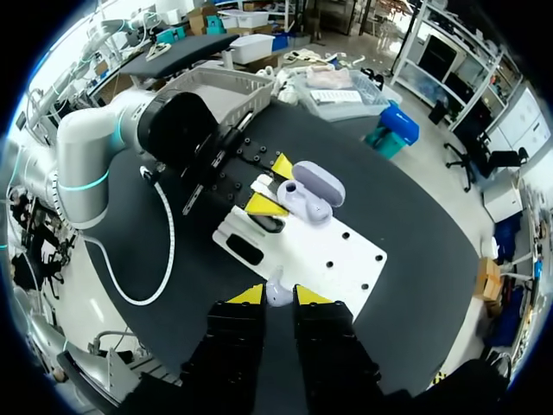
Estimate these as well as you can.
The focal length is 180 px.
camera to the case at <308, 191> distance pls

The case at <308, 191> appears at a camera distance of 15 cm.

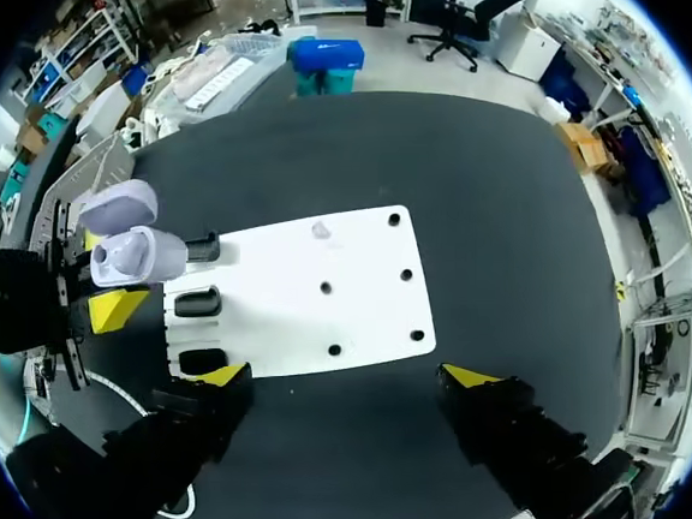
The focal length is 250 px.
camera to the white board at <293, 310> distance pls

The white board at <293, 310> appears at a camera distance of 24 cm.

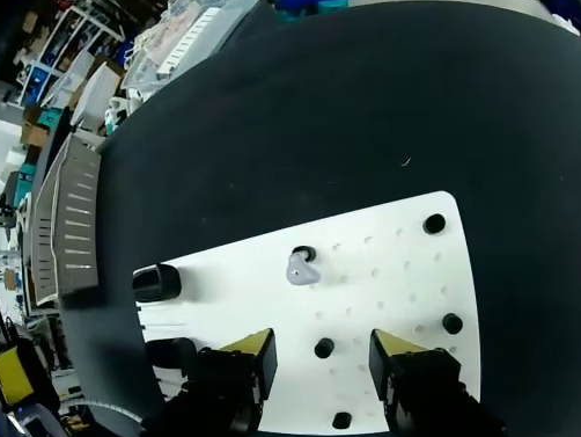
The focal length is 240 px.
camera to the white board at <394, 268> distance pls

The white board at <394, 268> appears at a camera distance of 13 cm.

